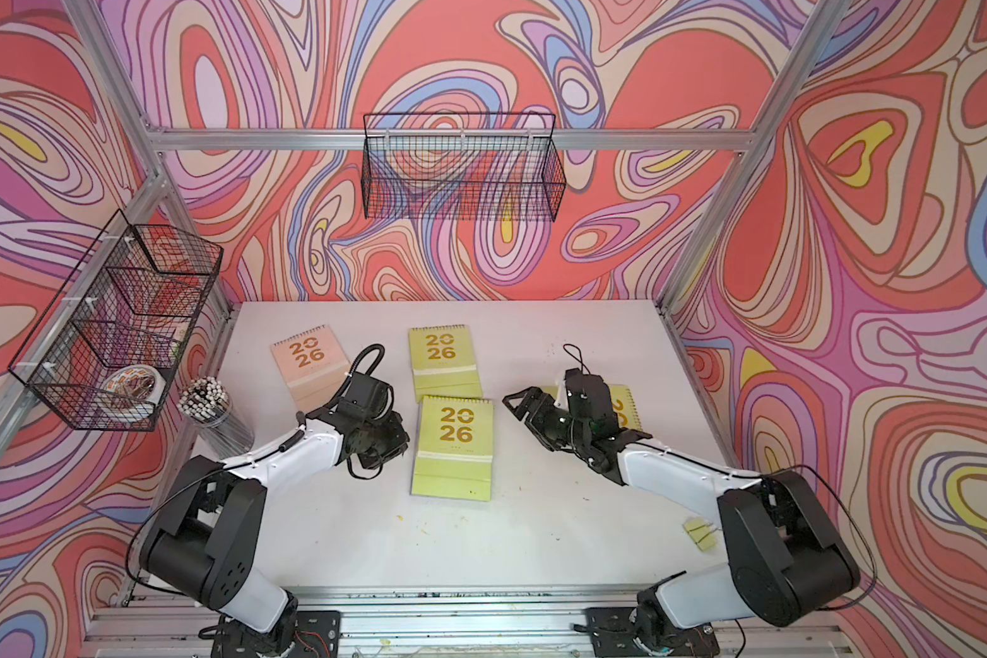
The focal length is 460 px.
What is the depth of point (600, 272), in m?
1.192
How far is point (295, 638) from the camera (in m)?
0.740
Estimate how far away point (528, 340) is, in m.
1.147
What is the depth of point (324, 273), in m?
1.190
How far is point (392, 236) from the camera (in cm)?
110.4
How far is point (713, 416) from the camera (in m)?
1.068
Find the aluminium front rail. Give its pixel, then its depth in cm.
(529, 652), 74.0 cm
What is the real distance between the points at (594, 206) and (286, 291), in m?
0.791
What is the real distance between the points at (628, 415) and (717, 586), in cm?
49.3
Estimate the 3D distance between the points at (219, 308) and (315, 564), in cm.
72.5
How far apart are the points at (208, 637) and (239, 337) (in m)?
0.680
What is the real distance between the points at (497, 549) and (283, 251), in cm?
82.9
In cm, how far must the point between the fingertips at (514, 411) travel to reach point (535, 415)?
11.1
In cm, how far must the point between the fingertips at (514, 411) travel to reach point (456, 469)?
16.1
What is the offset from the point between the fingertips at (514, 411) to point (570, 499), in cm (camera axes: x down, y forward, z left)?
16.9, -1.2, -10.7
